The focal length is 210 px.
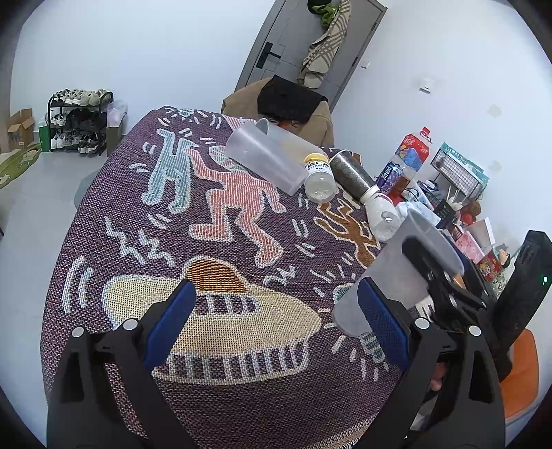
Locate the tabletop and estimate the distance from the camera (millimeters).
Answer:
[102,249], 166 millimeters

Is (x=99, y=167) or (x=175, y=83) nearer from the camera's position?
(x=99, y=167)

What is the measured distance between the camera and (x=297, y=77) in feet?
4.810

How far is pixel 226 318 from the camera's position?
0.631 ft

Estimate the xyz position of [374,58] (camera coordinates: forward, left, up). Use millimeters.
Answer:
(1231, -824, 1386)

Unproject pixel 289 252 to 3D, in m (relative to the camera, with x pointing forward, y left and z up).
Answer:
(0.292, -0.018, -0.039)

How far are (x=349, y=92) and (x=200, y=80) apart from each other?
1263 millimetres

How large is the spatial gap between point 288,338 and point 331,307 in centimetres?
7.9

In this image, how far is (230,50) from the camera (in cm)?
119.0

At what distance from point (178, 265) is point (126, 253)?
0.061 meters

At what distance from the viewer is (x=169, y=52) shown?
3.447ft

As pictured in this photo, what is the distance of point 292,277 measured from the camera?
0.262m

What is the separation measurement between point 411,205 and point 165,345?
2.184 ft

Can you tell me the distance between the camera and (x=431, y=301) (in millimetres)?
345

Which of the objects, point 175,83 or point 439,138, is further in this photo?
point 175,83

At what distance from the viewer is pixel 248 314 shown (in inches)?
8.14

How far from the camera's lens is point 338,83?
1558 millimetres

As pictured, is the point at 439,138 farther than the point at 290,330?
Yes
